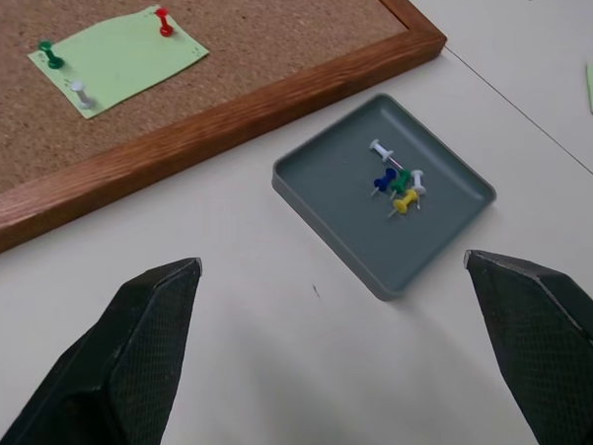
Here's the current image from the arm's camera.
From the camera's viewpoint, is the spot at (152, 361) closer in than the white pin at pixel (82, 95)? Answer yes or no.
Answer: yes
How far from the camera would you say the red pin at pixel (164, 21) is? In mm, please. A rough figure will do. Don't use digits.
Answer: two hundred eighteen millimetres
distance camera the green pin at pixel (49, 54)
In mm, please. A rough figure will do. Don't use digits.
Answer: one hundred ninety-eight millimetres
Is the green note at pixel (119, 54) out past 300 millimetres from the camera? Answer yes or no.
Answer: no
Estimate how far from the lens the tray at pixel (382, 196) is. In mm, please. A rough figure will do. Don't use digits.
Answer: two hundred twelve millimetres
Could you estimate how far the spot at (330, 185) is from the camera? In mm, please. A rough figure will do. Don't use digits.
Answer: two hundred nine millimetres
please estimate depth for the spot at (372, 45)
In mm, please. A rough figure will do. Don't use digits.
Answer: two hundred forty-six millimetres
